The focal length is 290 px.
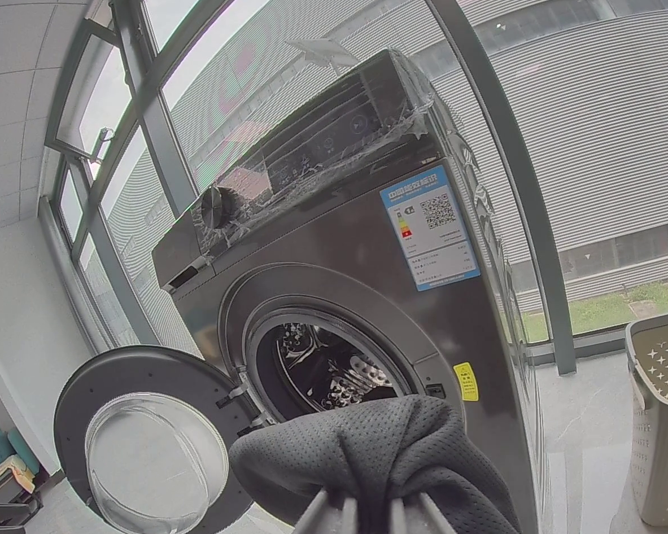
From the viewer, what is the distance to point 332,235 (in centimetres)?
33.3

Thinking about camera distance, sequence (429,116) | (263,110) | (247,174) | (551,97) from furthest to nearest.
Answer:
(263,110) → (551,97) → (247,174) → (429,116)

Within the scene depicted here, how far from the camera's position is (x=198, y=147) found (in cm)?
153.7

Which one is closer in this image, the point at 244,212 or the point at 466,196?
the point at 466,196

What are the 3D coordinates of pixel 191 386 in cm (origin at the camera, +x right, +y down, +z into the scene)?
(-27.6, 21.8, 50.0)

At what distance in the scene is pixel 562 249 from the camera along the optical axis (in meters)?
0.830

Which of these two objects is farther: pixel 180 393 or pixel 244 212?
pixel 180 393

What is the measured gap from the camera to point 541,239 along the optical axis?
28.68 inches

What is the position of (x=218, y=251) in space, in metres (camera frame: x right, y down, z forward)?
(-0.177, -0.027, 0.442)

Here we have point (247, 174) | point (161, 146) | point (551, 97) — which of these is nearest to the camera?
point (247, 174)

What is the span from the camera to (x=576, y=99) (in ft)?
2.269

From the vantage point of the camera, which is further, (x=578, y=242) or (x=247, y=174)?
(x=578, y=242)

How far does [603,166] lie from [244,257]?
3.509 feet

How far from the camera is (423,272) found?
29.0 centimetres

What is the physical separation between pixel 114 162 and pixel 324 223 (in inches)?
99.04

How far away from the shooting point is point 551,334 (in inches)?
30.96

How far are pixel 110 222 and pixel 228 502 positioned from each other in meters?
2.807

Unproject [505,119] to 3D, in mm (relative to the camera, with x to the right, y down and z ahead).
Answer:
(459, -429, 702)

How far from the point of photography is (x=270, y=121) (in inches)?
49.23

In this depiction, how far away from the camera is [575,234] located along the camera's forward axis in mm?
796

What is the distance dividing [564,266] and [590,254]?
0.335 feet

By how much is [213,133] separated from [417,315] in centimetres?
154.8

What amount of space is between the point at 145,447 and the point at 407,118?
666mm
